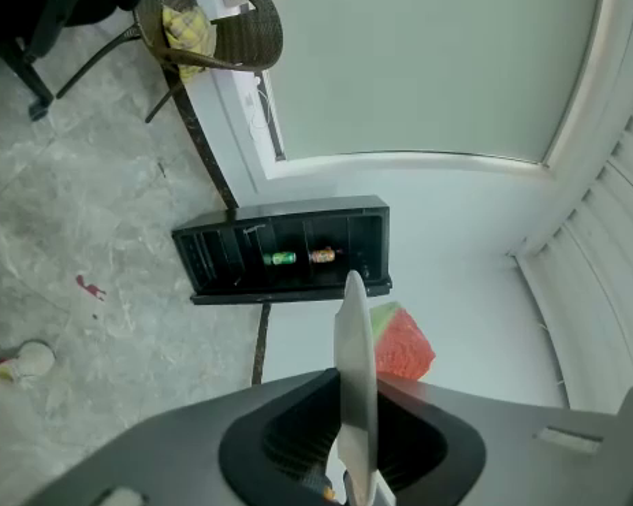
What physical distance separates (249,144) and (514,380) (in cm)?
263.8

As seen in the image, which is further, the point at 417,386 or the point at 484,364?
the point at 484,364

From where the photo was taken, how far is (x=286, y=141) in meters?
1.293

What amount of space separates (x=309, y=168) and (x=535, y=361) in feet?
8.184

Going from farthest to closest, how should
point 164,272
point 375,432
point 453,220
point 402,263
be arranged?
point 402,263, point 453,220, point 164,272, point 375,432

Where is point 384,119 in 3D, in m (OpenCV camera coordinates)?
(0.388, -0.829, 1.112)

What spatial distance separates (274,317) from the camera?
1.879 m

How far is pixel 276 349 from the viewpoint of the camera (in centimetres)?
168.9

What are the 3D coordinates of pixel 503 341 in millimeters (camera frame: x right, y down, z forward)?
(1639, 773, 1269)

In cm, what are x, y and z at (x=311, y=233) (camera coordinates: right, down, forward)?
(-3.2, -11.4, 119.2)

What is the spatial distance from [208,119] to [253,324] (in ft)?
5.066

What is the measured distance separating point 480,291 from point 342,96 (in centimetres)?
201.1

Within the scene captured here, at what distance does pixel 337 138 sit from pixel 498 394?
2306 millimetres

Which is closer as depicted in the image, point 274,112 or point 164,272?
point 164,272

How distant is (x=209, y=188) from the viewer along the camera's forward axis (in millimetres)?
1302

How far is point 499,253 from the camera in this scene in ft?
5.571

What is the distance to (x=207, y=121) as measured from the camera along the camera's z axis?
3.342 ft

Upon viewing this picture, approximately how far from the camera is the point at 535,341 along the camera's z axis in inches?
45.93

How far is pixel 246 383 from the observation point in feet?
4.823

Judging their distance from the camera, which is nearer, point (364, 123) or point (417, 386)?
point (417, 386)

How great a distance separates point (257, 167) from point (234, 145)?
18.7 cm

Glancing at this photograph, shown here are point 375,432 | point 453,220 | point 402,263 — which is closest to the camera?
point 375,432

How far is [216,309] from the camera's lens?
128.8 centimetres
